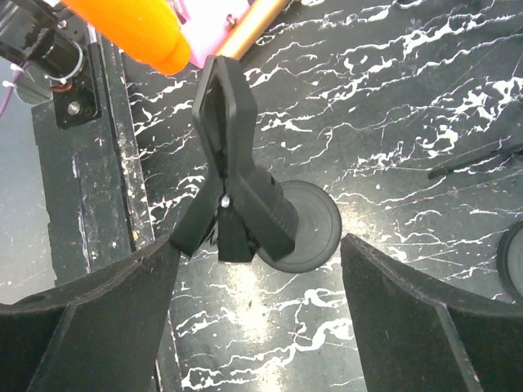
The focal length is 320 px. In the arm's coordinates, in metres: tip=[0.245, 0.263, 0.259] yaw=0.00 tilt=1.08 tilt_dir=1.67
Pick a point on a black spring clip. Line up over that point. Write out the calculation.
Black spring clip: at (236, 184)
Going straight down, the gripper lands at: (258, 241)
Offset right in the picture ~ -0.002 m
Offset up in the picture ~ 0.017 m
Picture right, in the arm's axes = (cos(yaw), sin(yaw)) = (cos(0.00), sin(0.00)) = (1.000, 0.000)
Picture up, in the arm's axes = (-sin(yaw), cos(yaw)) = (0.000, 1.000)
Move = offset right * picture right + offset up * picture up = -0.002 * (1.000, 0.000) + 0.017 * (0.000, 1.000) = (-0.002, 0.017) m
New position = tip + move = (0.245, 0.263) + (-0.002, 0.017) = (0.243, 0.280) m
Distance to move = sqrt((-0.002)**2 + 0.017**2) = 0.017 m
Lined up before moving (within 0.02 m)? 0.017 < 0.02, so yes
